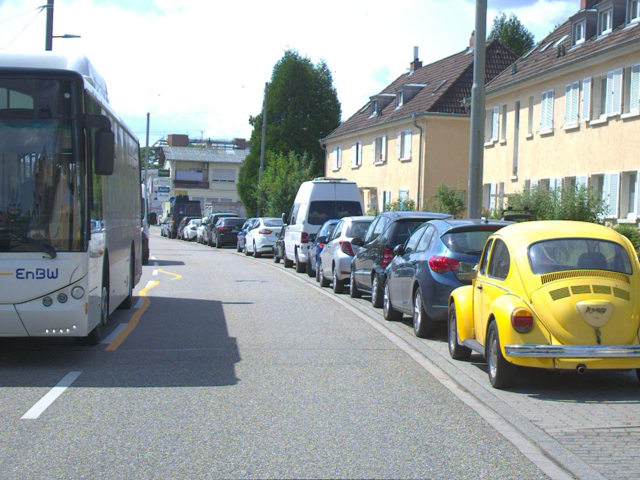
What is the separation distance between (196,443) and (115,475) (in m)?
1.21

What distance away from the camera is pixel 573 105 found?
145ft

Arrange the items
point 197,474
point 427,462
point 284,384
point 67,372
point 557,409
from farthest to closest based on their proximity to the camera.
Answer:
point 67,372 → point 284,384 → point 557,409 → point 427,462 → point 197,474

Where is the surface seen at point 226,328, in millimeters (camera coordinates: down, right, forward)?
(1187, -1264, 18518)

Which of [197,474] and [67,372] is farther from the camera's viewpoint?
[67,372]

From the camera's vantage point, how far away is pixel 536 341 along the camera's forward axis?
1158 cm

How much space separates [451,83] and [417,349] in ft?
175

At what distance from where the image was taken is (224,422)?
10.3 meters

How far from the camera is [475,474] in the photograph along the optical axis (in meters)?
8.33

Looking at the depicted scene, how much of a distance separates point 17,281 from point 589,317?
5.74m

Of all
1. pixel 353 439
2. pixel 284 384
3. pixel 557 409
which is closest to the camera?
pixel 353 439

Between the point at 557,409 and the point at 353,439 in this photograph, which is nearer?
the point at 353,439

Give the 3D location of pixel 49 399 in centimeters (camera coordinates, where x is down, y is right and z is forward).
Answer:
(134, -229, 1159)

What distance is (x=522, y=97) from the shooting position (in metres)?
50.6

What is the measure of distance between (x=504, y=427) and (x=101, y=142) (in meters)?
6.95

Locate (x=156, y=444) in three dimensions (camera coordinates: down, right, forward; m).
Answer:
(1.37, -1.11, 9.26)

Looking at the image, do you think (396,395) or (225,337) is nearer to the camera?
(396,395)

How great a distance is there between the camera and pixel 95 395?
11.8 meters

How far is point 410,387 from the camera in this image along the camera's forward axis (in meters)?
12.5

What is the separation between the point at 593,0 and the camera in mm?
52667

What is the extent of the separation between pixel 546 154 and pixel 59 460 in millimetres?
39800

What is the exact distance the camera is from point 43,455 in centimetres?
884

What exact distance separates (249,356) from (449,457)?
20.9 feet
